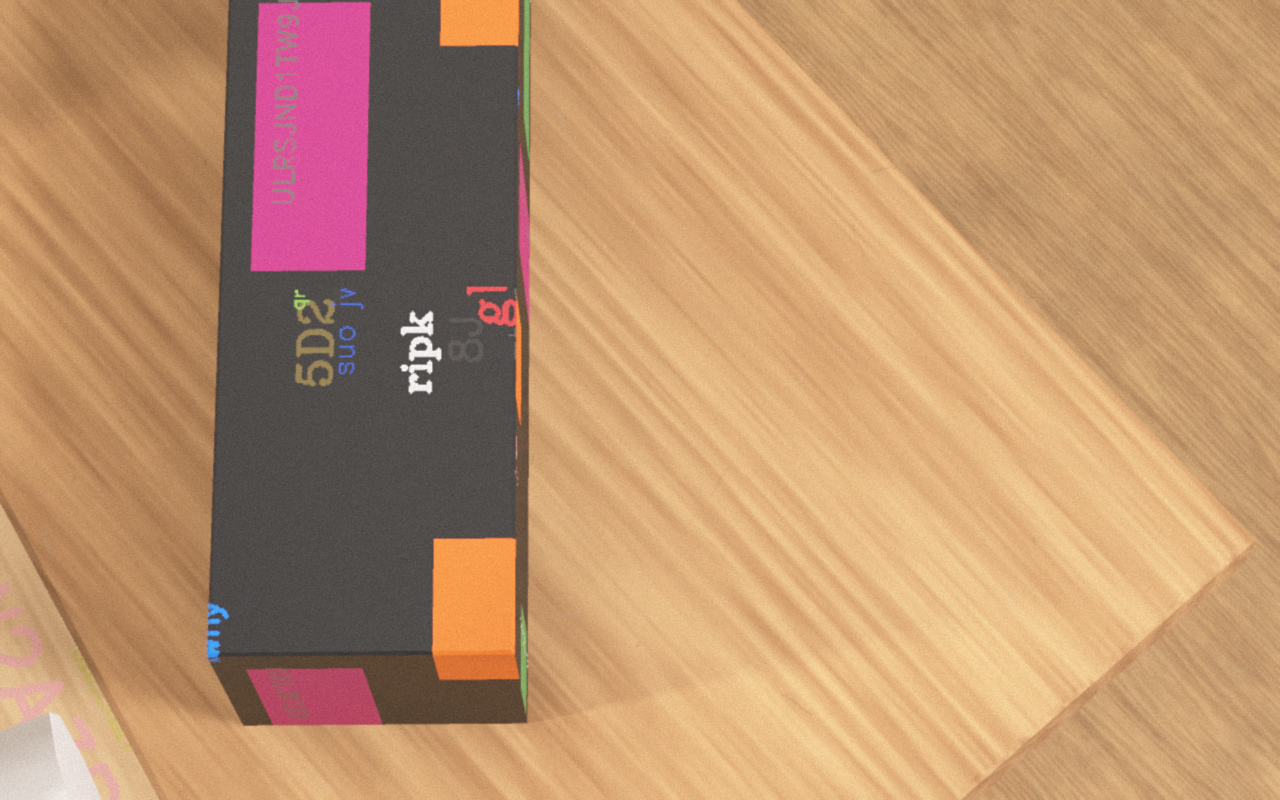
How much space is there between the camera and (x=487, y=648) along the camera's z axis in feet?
2.650

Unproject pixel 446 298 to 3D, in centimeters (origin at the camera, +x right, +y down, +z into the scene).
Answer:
(-4.5, -2.4, 83.4)

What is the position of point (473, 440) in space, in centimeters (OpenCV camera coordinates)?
(-3.8, 0.9, 82.3)

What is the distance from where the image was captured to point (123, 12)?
36.84 inches

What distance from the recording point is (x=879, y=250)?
91.3 cm

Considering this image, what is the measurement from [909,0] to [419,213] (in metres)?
1.099

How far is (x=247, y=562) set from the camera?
32.08 inches

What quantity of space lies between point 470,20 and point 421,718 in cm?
16.9

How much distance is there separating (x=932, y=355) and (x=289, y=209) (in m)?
0.172

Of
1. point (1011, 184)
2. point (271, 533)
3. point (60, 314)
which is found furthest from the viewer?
point (1011, 184)

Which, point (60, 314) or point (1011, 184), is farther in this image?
point (1011, 184)

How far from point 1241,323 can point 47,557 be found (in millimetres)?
1066

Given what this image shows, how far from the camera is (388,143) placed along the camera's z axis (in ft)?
2.776

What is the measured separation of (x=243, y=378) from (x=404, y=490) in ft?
0.153

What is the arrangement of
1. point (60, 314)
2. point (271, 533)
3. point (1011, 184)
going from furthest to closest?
point (1011, 184), point (60, 314), point (271, 533)

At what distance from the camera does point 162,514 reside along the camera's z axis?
2.931 feet

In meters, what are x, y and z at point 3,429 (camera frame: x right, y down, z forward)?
(-0.160, 0.007, 0.901)

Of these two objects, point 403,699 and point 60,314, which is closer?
point 403,699

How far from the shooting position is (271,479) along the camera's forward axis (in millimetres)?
821

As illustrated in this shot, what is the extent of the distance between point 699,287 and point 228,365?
138 millimetres

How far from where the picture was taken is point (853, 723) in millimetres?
875

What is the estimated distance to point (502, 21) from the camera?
856 mm
